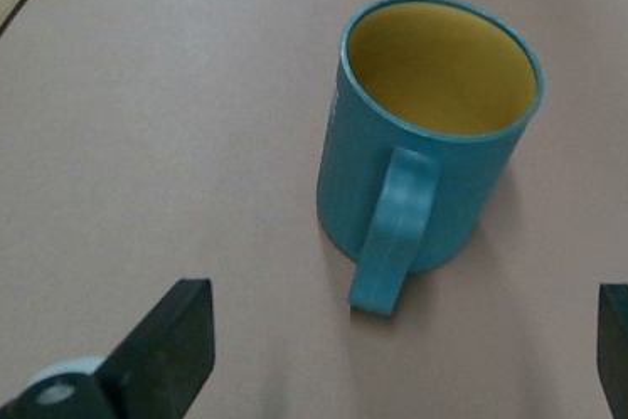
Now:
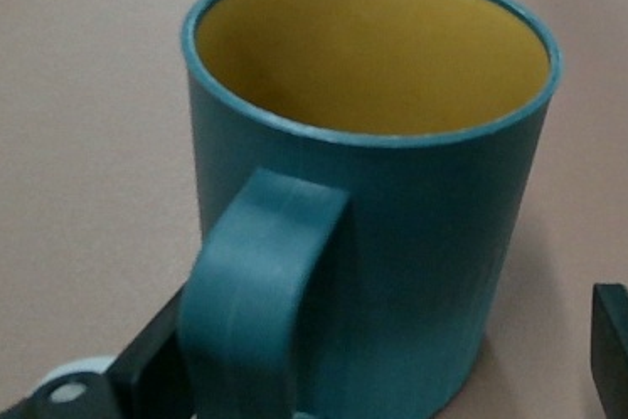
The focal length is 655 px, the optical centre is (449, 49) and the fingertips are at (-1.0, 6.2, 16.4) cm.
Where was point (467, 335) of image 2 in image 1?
[470, 221]
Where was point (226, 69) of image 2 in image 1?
[362, 76]
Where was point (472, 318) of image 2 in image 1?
[479, 212]
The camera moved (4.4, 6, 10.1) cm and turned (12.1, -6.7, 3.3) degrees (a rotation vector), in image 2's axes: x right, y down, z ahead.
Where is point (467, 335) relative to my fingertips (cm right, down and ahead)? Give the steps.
Same point in image 1: (470, 221)
Lens distortion: small
Corrected for the turn = (470, 221) rotated by (-12.1, 6.7, -3.3) degrees = (568, 379)
Parallax in x = 568 - 467 = 101 px
Pixels from centre = 568 - 449 = 119 px
Depth = (focal length * move right - pixels from centre * move ahead) / parallax = (655 * 4.4 - 119 * 10.1) / 101 = (2882 - 1201.9) / 101 = 1680.1 / 101 = 16.6 cm
Right of the camera = (x - centre x) * depth / focal length = (467 - 449) * 16.6 / 655 = 0.5 cm
Down from the camera = (y - centre y) * depth / focal length = (335 - 49) * 16.6 / 655 = 7.2 cm
From the fingertips = (right, down, depth) - fingertips = (0.5, 7.2, 16.6) - (-1.0, 6.2, 16.4) = (1.5, 1.0, 0.2) cm
Between the fingers? maybe
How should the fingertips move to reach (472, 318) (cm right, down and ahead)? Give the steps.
Same point in image 1: (479, 212)
Lens distortion: small
Corrected for the turn = (479, 212) rotated by (-12.1, 6.7, -3.3) degrees = (577, 369)
Parallax in x = 577 - 472 = 105 px
Pixels from centre = 577 - 449 = 128 px
Depth = (focal length * move right - pixels from centre * move ahead) / parallax = (655 * 4.4 - 128 * 10.1) / 105 = (2882 - 1292.8) / 105 = 1589.2 / 105 = 15.1 cm
Right of the camera = (x - centre x) * depth / focal length = (472 - 449) * 15.1 / 655 = 0.5 cm
Down from the camera = (y - centre y) * depth / focal length = (318 - 49) * 15.1 / 655 = 6.2 cm
From the fingertips = (right, down, depth) - fingertips = (0.5, 6.2, 15.1) - (-1.0, 6.2, 16.4) = (1.5, 0.0, -1.3) cm
Between the fingers? yes
